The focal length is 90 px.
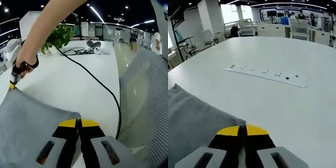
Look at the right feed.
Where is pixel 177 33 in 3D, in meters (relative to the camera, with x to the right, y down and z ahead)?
(-1.319, -0.950, 1.091)

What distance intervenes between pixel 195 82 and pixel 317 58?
54.0 cm

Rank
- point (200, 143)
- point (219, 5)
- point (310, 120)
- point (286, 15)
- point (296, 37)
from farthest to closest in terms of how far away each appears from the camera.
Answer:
point (286, 15)
point (219, 5)
point (296, 37)
point (310, 120)
point (200, 143)

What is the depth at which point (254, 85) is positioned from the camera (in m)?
0.243

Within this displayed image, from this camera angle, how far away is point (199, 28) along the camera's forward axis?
11.913ft

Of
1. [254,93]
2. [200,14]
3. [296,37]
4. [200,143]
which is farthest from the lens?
[200,14]

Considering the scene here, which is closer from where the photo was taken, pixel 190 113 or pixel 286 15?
pixel 190 113

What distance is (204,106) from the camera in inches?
6.91

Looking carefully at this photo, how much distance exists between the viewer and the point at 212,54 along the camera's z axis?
525 mm

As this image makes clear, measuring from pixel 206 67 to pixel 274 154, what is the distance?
418 millimetres

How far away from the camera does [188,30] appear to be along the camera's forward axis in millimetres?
3161

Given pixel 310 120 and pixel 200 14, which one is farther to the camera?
pixel 200 14

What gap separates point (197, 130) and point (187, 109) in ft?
0.219

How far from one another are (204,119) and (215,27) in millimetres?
4433

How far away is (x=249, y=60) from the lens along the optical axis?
0.374 metres

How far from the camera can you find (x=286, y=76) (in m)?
0.261

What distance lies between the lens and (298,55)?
0.374 metres

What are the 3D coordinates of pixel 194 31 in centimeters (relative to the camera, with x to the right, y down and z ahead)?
(-281.2, -271.5, 349.6)

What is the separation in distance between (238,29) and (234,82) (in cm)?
256.6

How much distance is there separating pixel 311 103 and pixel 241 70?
0.237 meters

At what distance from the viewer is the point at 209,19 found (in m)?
2.965

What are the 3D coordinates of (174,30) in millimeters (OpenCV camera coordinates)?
(-1397, -1015, 1038)

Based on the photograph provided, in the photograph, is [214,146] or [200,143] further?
[200,143]
